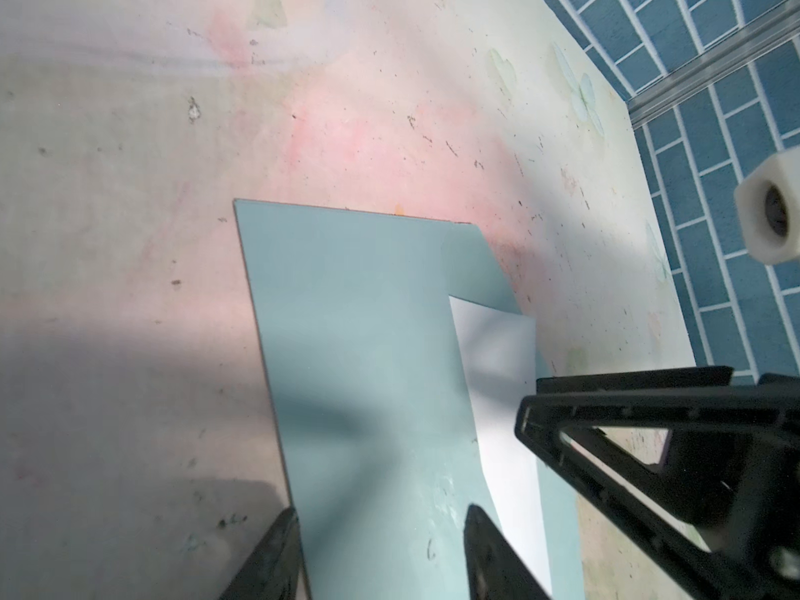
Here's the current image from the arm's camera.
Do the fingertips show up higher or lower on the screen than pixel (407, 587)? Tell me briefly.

The fingertips are higher in the image.

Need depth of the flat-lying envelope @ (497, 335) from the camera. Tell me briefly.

It's 7.2 in away.

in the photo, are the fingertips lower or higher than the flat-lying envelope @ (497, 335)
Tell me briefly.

In the photo, the fingertips appear lower than the flat-lying envelope @ (497, 335).

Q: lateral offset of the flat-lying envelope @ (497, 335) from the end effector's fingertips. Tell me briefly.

Approximately 2.6 in to the right.

